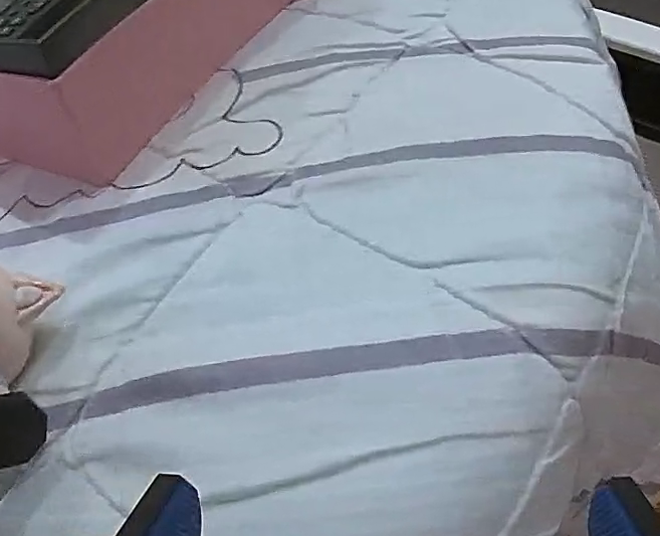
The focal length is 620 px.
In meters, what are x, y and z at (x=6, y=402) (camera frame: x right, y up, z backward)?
(-0.077, -0.030, -0.130)

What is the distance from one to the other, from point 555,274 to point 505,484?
0.060 m

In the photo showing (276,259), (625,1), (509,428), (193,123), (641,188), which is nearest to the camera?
(509,428)

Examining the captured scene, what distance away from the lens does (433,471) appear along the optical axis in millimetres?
131

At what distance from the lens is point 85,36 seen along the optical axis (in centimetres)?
17.5

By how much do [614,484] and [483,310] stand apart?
0.064 metres

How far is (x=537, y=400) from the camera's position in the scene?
142mm

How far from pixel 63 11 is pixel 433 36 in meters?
0.189

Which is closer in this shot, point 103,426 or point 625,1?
point 103,426

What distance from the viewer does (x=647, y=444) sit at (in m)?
0.210

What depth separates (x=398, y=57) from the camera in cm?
22.3

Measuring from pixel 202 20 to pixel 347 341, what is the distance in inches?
5.60

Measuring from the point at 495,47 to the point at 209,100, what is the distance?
0.109 meters

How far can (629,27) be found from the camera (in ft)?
2.509

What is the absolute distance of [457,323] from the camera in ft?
0.501

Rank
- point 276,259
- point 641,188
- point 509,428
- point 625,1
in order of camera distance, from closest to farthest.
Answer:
point 509,428, point 276,259, point 641,188, point 625,1

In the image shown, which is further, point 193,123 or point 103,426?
point 193,123

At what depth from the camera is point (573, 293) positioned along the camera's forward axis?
158 millimetres

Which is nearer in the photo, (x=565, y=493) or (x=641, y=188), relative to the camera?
(x=565, y=493)

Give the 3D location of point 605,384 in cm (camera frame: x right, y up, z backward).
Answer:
(7.7, -3.2, -15.9)

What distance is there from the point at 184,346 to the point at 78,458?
40mm

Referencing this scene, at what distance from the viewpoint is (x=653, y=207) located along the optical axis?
0.649 feet

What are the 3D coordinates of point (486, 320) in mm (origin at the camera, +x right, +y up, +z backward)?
(39, -13, -152)
